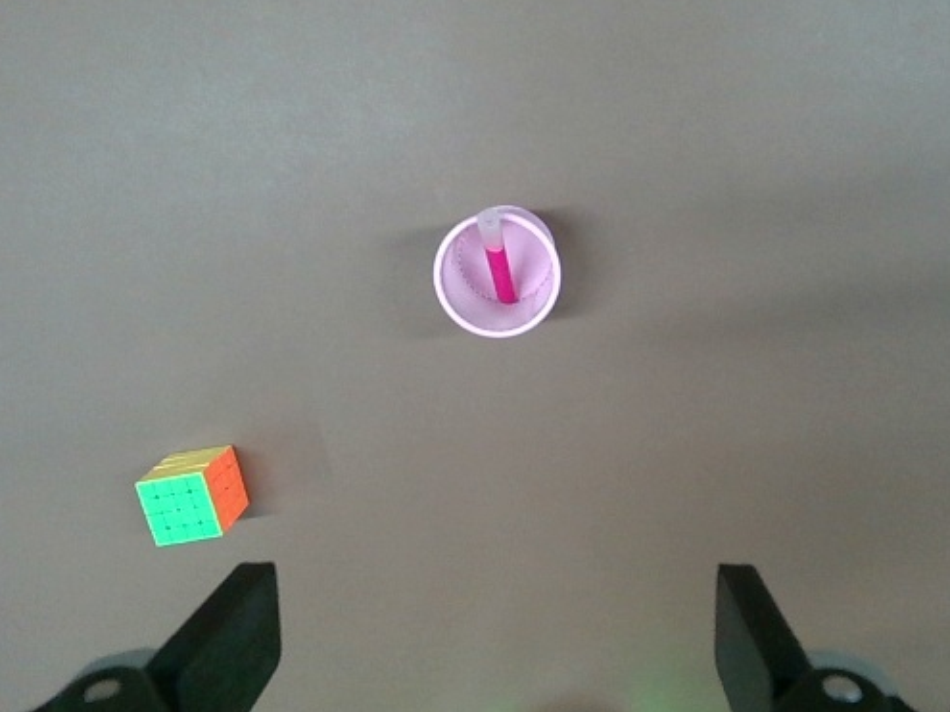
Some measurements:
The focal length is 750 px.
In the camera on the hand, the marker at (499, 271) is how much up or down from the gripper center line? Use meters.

Up 0.070 m

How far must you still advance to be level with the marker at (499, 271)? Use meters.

~0.416 m

